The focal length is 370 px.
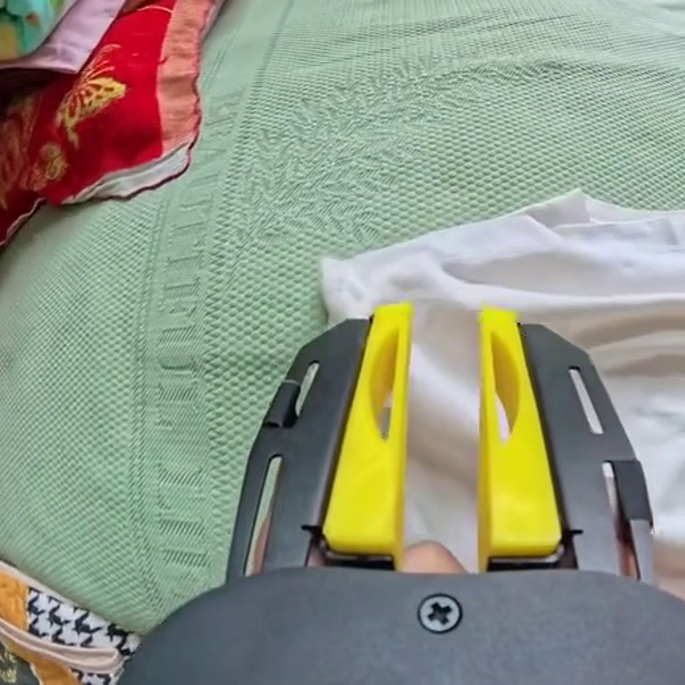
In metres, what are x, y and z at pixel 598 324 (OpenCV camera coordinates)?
(0.187, -0.013, 0.229)

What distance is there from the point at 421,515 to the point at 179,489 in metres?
0.205

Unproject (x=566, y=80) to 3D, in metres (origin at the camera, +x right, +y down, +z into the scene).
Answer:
(0.220, -0.287, 0.285)

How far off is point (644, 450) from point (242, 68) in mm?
621

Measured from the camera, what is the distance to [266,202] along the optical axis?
0.341m

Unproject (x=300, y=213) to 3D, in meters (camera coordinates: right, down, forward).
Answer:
(-0.041, -0.114, 0.327)

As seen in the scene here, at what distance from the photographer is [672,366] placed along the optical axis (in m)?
0.215

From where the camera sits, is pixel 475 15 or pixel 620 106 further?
pixel 475 15

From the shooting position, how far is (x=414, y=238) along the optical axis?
0.913 feet

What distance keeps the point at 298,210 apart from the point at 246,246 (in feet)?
0.183

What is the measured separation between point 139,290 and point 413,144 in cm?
30.0

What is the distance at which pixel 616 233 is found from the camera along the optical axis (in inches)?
9.29

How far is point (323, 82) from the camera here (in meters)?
0.371

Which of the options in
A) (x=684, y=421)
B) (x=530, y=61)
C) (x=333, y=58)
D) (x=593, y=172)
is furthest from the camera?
(x=333, y=58)

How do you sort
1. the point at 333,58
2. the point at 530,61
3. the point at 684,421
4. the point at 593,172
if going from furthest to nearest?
the point at 333,58 > the point at 530,61 > the point at 593,172 > the point at 684,421

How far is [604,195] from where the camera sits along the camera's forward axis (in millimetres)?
249

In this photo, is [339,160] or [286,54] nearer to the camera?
[339,160]

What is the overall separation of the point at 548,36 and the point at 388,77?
8.26 inches

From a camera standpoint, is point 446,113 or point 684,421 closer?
point 684,421

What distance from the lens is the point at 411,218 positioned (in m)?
0.286

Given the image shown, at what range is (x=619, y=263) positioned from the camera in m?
0.232

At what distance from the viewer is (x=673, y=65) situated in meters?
0.256

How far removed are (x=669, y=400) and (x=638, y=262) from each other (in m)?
0.118
